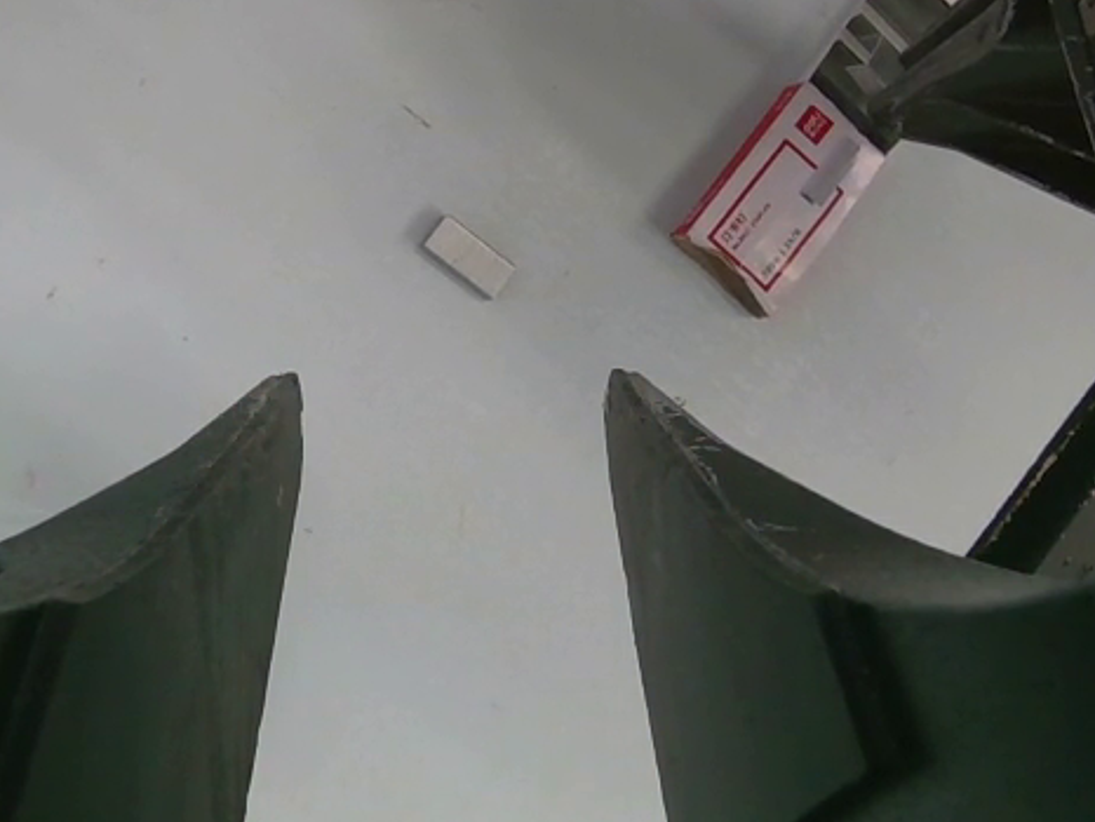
The red-and-white box — real length?
0.070 m
Hey, how wide's the red-and-white box?
0.040 m
From the camera, how far is the red-and-white box?
0.296 m
